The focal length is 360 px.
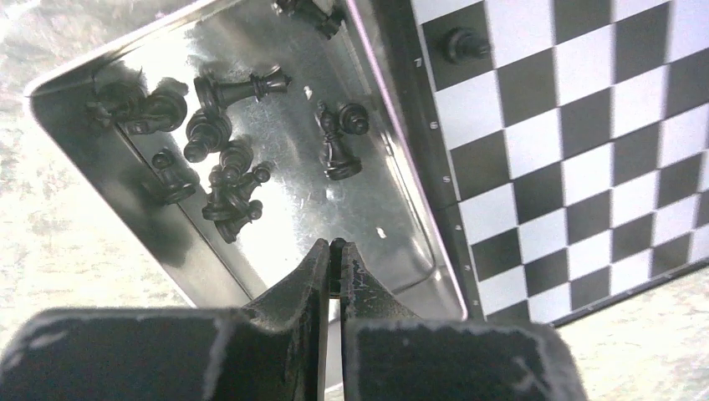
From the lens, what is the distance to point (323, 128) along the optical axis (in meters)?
0.181

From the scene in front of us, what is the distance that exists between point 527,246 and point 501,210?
0.037 m

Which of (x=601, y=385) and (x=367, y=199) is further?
(x=601, y=385)

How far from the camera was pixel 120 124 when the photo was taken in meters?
0.162

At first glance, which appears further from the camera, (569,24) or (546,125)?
(546,125)

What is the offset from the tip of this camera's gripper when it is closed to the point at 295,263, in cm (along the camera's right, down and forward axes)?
(-2.9, 2.0, 7.1)

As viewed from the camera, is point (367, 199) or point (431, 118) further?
point (367, 199)

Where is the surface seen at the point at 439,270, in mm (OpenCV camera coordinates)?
(57, 45, 240)

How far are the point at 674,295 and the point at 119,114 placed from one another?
42.0 centimetres

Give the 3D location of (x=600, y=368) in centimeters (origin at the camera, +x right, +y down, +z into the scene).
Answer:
(23.1, 15.5, 33.4)

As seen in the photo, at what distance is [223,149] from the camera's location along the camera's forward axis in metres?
0.178

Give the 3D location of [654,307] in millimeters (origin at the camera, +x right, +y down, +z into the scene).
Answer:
(260, 91, 308)

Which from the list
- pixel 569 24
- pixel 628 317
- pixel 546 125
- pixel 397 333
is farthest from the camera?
pixel 628 317

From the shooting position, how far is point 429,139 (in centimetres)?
18.5

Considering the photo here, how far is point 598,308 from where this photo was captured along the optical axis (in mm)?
269

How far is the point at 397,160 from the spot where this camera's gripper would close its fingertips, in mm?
71

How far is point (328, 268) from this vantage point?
0.107m

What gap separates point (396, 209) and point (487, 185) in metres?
0.053

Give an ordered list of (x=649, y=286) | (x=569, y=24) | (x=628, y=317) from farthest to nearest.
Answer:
(x=628, y=317) → (x=649, y=286) → (x=569, y=24)

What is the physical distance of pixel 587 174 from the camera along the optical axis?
0.698 ft

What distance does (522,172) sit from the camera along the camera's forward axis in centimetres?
20.4

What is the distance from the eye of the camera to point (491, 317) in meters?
0.251

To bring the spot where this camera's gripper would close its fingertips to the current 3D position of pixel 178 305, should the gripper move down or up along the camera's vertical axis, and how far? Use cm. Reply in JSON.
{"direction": "down", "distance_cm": 4.5}

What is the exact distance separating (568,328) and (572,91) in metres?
0.208

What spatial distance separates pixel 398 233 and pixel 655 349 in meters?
0.305

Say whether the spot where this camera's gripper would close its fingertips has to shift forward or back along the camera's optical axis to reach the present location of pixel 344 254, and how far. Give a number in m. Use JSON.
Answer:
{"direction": "back", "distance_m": 0.030}

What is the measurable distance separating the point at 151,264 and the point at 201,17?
5.30 inches
